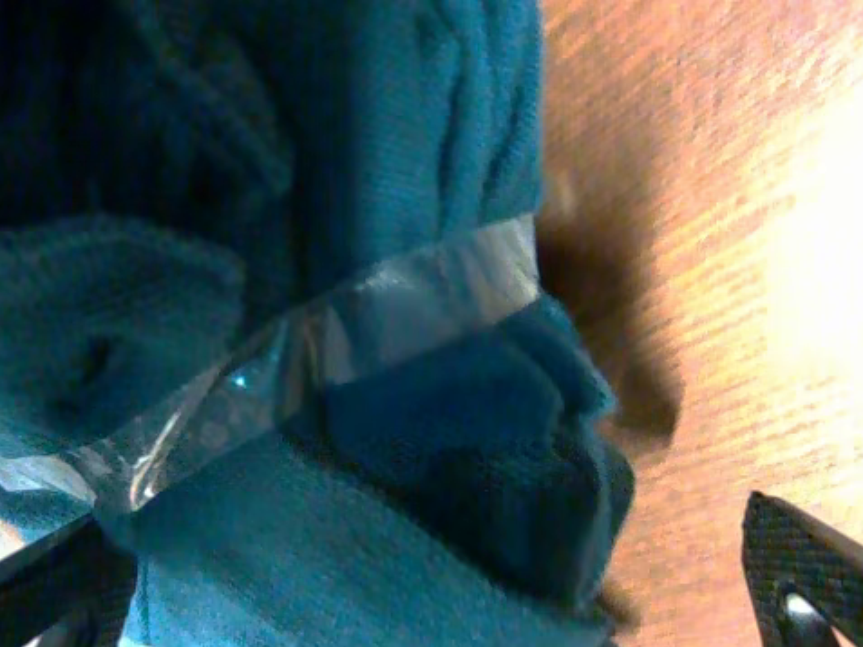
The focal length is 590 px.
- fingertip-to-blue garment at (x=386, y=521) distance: 1 cm
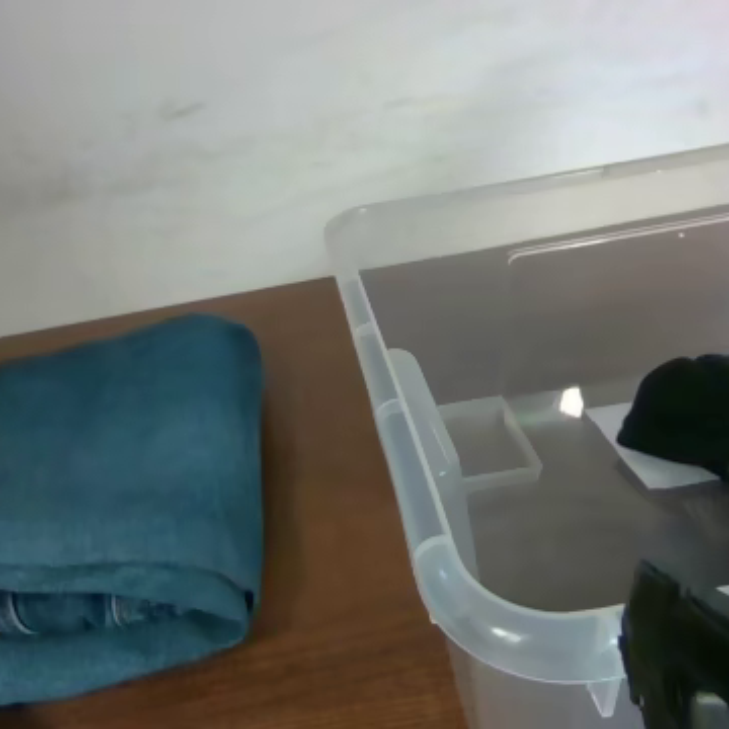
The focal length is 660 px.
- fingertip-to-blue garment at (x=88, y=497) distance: 25 cm
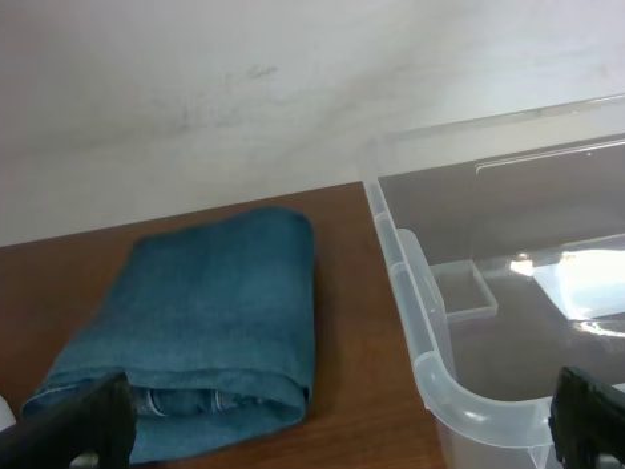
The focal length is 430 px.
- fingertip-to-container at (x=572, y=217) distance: 37 cm
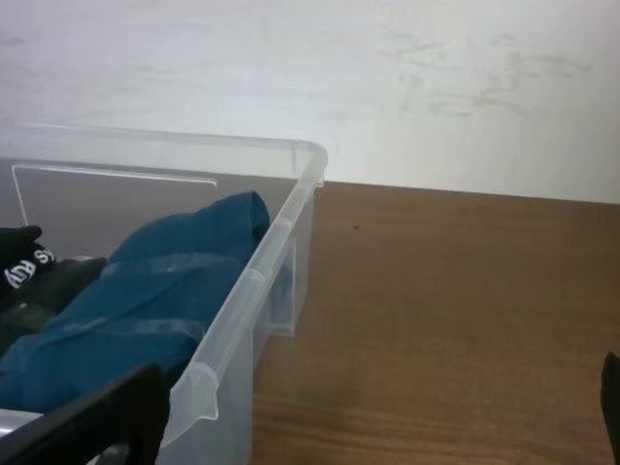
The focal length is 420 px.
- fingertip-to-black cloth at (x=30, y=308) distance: 31 cm
